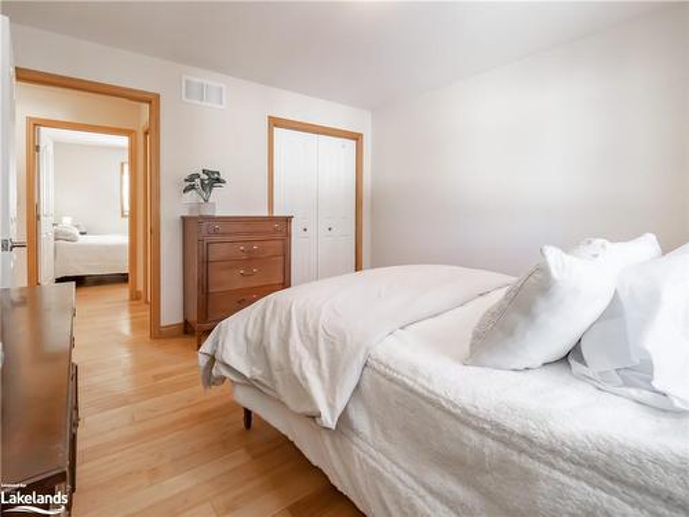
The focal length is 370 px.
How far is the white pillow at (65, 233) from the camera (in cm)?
583.6
